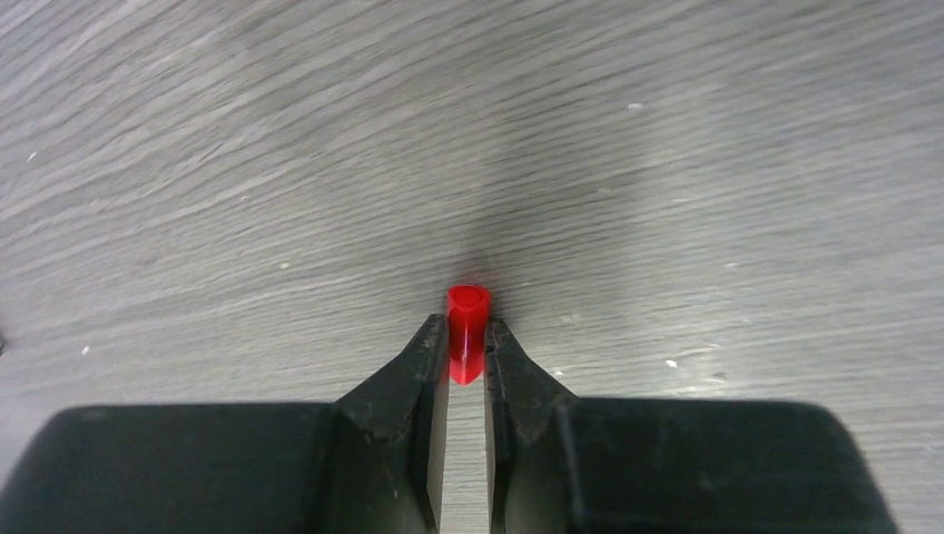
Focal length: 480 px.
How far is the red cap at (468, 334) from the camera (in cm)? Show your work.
True size: about 3.0 cm
Edges: (468, 285), (468, 383)
Size in the image = 383 - 285 = 98 px
Depth = focal length * true size / size in the image = 480 * 3.0 / 98 = 14.7 cm
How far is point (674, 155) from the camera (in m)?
0.111
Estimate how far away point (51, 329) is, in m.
0.206
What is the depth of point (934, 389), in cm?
13.0
